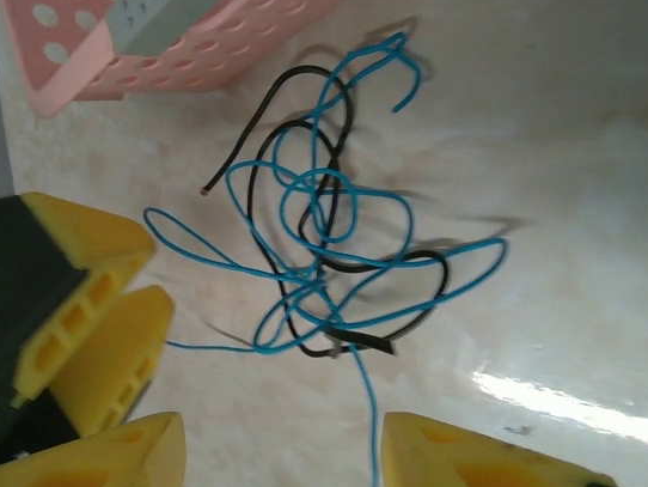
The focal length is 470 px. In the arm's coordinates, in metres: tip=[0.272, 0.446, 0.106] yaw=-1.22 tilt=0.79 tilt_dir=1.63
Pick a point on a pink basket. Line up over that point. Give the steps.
Pink basket: at (56, 4)
Where the gripper would land: (474, 311)
Gap right in the picture ≈ -0.144 m
Gap up in the picture ≈ 0.108 m
Picture right, in the arm's axes = (cos(yaw), sin(yaw)) = (cos(-1.22), sin(-1.22)) = (0.344, -0.939)
Picture up, in the arm's axes = (-sin(yaw), cos(yaw)) = (0.939, 0.344)
Move = gap right × picture right + gap up × picture up = -0.144 × (0.344, -0.939) + 0.108 × (0.939, 0.344) = (0.052, 0.172) m
New position = tip + move = (0.272, 0.446) + (0.052, 0.172) = (0.324, 0.618) m
Distance to move = √(0.052² + 0.172²) = 0.180 m
Lined up before the move (within 0.02 m)? 0.180 ≥ 0.02, so no
